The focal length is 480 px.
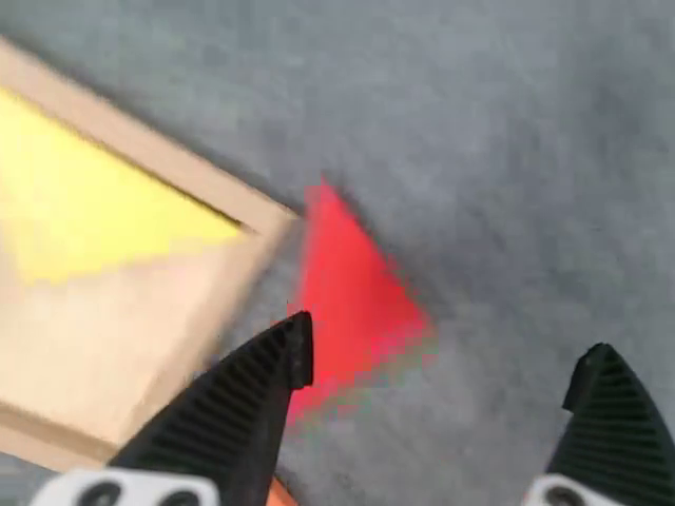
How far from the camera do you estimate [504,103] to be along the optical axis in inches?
6.83

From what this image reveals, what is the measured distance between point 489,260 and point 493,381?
53 millimetres

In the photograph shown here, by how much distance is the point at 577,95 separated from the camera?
0.577 ft

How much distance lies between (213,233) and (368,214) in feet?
0.184

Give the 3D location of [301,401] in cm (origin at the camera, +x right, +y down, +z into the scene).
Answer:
(-1.2, 6.2, 19.2)

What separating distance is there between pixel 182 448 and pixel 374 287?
0.366 ft

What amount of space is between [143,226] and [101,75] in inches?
1.97

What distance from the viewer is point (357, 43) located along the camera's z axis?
162 millimetres

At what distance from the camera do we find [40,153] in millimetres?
154

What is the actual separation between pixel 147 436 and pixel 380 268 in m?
0.114

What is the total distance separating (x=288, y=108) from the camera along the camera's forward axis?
0.165 metres

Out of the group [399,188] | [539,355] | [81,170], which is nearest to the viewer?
[81,170]

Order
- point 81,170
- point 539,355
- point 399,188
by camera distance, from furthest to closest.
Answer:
1. point 539,355
2. point 399,188
3. point 81,170

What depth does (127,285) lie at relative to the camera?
0.168 metres

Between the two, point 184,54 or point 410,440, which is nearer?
point 184,54

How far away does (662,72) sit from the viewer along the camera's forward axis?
178 millimetres

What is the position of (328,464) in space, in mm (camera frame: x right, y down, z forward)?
(-2, 91, 201)

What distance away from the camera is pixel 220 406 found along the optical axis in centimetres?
9.3

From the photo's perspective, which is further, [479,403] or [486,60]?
[479,403]

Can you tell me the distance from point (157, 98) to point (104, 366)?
0.096 m

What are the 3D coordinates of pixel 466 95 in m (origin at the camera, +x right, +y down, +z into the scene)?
(0.048, -0.054, 0.171)

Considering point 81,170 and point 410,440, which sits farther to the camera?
point 410,440

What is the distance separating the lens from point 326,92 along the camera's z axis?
0.165 m
